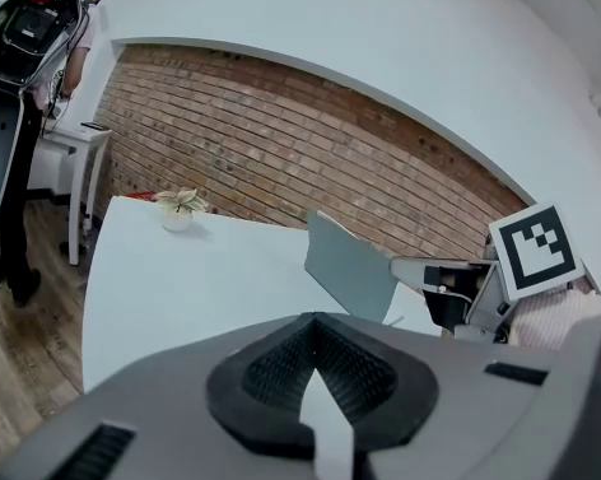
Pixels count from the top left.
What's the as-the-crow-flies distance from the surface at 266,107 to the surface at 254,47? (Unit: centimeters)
Around 30.2 cm.
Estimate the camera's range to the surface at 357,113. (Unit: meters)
Around 0.764 m.
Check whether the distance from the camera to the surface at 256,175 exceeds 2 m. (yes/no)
No.
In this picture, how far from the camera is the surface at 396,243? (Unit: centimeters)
Around 89.0 cm.
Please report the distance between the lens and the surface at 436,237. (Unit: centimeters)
Around 85.8 cm.
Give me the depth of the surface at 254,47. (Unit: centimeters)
Around 61.8 cm.
